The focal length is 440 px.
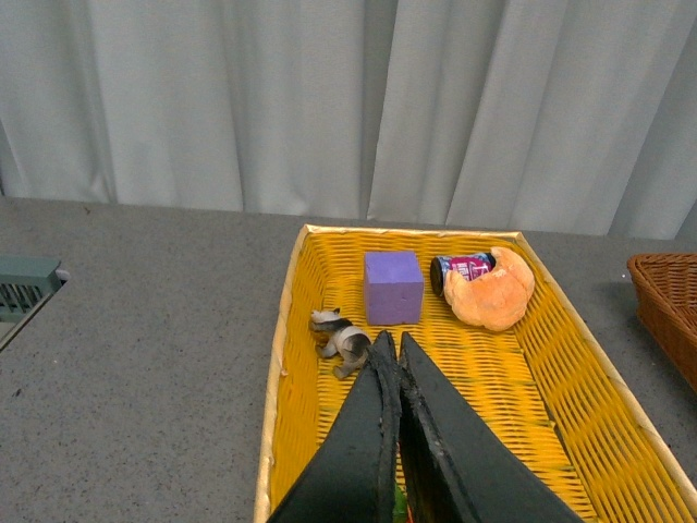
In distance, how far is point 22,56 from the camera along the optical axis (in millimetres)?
567

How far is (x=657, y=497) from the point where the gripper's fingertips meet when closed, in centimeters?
30.6

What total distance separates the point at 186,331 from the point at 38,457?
0.166 meters

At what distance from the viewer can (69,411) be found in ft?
1.253

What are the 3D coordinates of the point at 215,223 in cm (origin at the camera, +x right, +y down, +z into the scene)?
(-20.3, -6.7, 66.2)

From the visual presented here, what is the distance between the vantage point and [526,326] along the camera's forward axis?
0.471 m

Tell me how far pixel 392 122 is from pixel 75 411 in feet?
1.576

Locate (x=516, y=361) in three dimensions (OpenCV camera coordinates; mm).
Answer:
(175, 97, 450)

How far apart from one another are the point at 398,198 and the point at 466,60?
8.21 inches

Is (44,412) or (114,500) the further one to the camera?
(44,412)

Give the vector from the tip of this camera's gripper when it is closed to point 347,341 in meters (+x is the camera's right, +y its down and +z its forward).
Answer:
(-0.010, 0.051, 0.312)

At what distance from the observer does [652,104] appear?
0.583m

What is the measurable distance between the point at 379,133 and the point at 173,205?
348 mm

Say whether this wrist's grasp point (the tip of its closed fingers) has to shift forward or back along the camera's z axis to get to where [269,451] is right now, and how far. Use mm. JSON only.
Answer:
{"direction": "forward", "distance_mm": 176}

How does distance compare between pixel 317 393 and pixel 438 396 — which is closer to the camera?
pixel 438 396

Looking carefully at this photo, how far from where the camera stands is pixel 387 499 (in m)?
0.058

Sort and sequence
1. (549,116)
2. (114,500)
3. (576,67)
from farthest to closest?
(549,116) > (576,67) > (114,500)

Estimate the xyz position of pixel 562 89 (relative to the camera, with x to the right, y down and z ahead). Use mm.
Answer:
(289, -240, 579)

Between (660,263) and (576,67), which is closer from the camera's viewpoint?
(660,263)

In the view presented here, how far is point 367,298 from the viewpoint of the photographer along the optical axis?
1.526 ft

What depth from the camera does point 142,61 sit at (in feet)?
1.868

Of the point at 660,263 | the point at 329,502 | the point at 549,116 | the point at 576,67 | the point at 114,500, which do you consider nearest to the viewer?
the point at 329,502

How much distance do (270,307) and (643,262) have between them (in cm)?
44.7

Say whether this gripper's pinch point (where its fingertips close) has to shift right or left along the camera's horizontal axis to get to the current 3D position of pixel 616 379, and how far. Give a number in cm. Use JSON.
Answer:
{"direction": "right", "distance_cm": 21.0}

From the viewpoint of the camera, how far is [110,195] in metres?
0.700

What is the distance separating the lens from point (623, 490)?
0.313m

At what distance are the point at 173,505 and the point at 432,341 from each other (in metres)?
0.283
